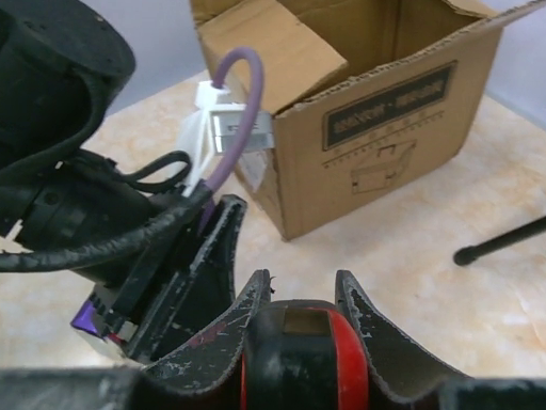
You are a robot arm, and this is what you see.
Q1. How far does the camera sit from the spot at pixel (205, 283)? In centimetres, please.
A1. 25.9 cm

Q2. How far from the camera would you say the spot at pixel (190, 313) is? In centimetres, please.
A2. 25.5 cm

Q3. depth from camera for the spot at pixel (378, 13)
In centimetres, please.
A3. 51.8 cm

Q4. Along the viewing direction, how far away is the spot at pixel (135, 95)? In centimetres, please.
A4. 68.4 cm

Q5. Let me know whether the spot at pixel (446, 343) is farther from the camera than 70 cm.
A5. no

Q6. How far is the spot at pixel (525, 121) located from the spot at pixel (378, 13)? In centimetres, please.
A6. 24.8 cm

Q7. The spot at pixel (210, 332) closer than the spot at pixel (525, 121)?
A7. yes

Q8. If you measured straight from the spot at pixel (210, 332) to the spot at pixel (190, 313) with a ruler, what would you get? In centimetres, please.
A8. 16.7 cm

